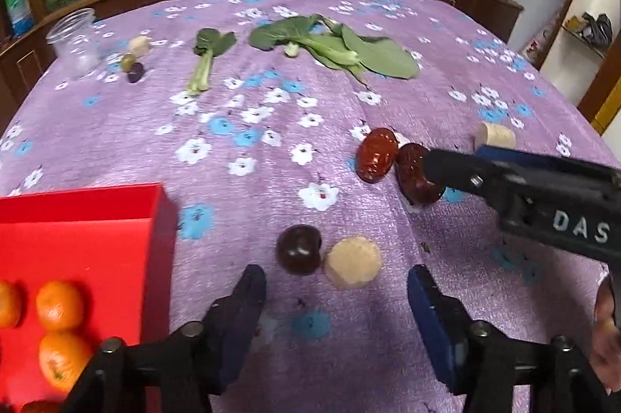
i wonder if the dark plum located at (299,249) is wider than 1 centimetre Yes.
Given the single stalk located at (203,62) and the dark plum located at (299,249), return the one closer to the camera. The dark plum.
